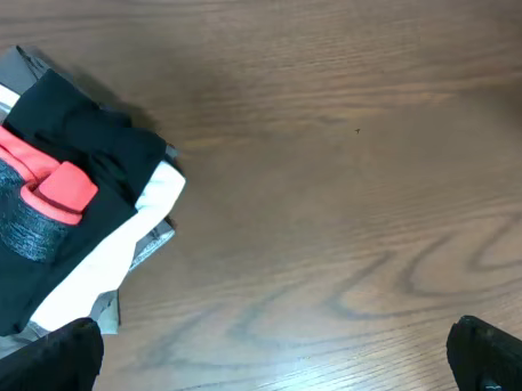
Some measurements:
Prompt: The clothes at (34, 217), left or right of the fingertips, and how much?
Response: left 19.5 centimetres

Prompt: How far forward must the end effector still travel before its fingertips draw even with the clothes at (34, 217)?
Response: around 19.1 centimetres

